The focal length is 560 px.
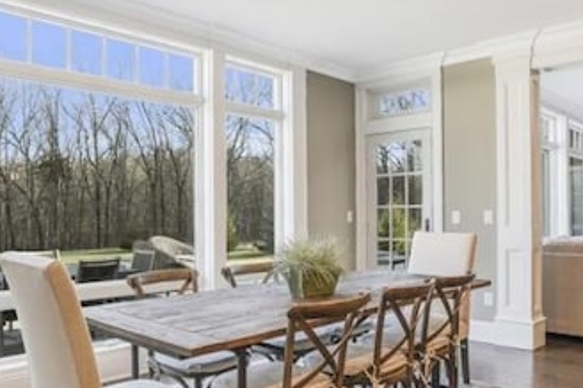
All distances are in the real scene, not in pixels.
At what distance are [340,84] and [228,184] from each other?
1973 millimetres

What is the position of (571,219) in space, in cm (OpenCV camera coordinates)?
(419, 41, 897)

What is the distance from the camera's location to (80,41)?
3.99m

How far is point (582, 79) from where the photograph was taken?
699 centimetres

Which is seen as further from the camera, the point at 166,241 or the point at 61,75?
the point at 166,241

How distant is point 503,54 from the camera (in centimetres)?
536

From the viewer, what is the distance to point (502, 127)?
17.7 feet

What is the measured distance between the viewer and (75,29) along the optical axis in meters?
3.96

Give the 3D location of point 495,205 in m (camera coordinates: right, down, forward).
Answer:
(1.87, 0.12, 5.44)

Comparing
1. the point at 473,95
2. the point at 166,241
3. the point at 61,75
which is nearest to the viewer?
the point at 61,75

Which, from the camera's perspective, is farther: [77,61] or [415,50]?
[415,50]

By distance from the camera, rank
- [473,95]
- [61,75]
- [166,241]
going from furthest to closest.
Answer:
[473,95]
[166,241]
[61,75]

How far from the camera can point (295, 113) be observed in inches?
221

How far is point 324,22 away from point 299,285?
8.71ft

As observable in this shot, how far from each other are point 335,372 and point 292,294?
67cm

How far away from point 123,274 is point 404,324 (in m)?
2.39

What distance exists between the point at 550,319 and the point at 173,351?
15.2 feet

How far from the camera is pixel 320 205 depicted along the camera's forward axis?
5883 millimetres

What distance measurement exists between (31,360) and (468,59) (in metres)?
4.85

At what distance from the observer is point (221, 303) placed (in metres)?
2.80

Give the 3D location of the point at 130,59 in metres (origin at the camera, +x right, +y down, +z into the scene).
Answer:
(-1.28, -1.05, 4.31)

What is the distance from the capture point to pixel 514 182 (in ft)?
17.4

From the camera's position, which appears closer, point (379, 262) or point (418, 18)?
point (418, 18)
